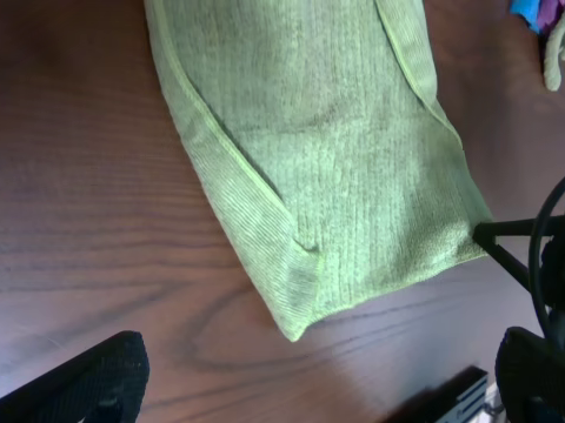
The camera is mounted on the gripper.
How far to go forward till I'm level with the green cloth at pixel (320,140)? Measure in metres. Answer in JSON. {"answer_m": 0.20}
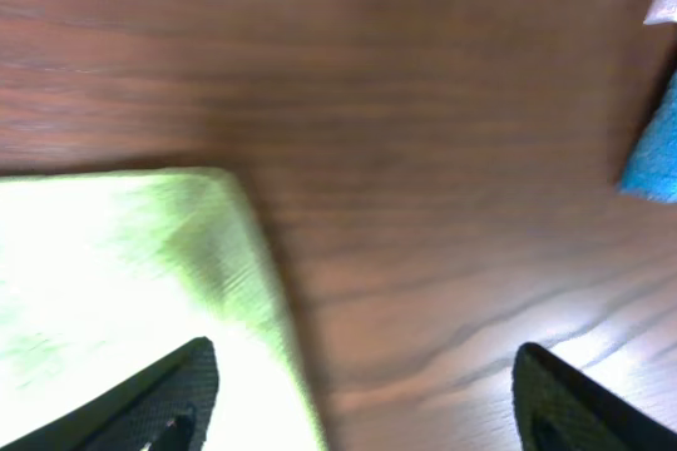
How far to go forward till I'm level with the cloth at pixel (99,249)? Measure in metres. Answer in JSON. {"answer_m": 0.03}
